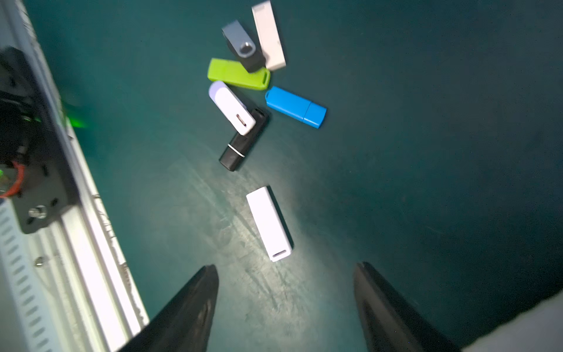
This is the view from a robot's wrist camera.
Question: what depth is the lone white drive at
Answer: Approximately 16.7 cm.

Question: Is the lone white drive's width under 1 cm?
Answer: Nope.

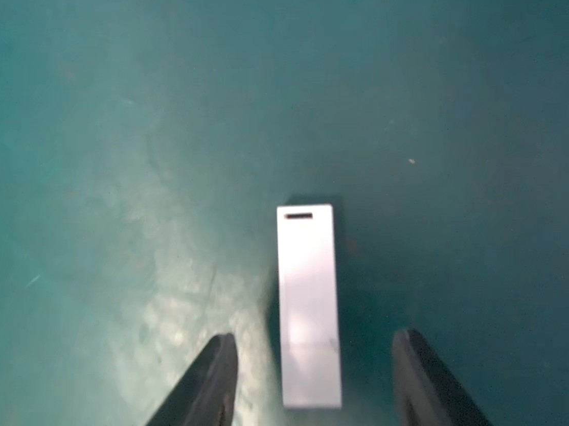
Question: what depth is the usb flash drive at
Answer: Approximately 10.4 cm.

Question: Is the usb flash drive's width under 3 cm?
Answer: Yep.

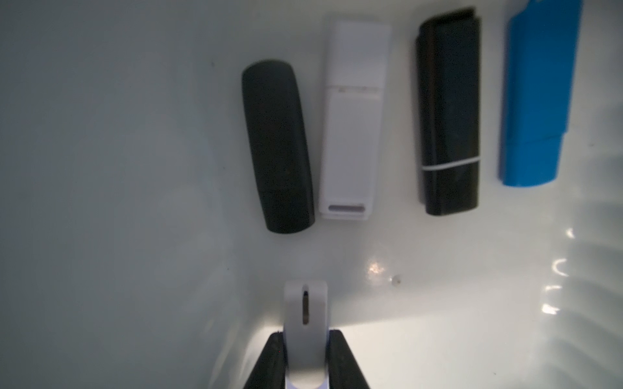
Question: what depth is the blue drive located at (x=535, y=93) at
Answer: Approximately 7.1 cm.

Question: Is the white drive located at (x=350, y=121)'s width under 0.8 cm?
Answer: Nope.

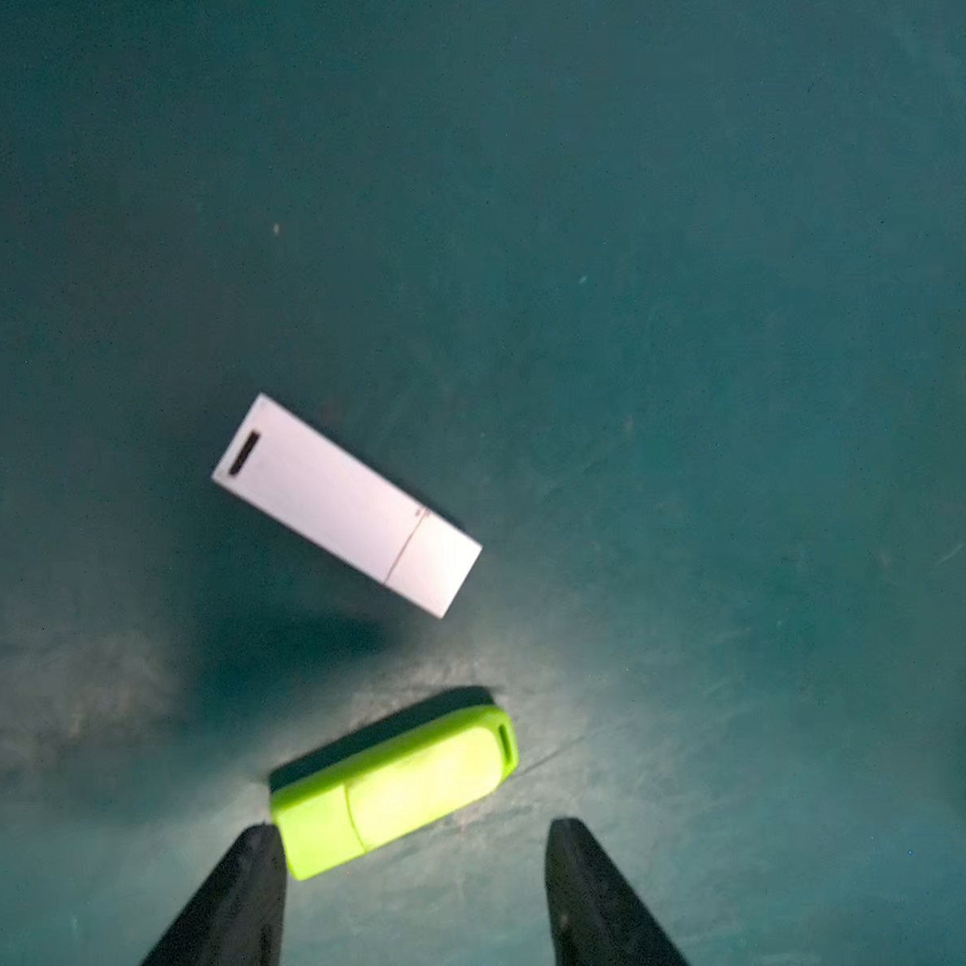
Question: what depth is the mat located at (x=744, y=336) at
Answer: Approximately 13.8 cm.

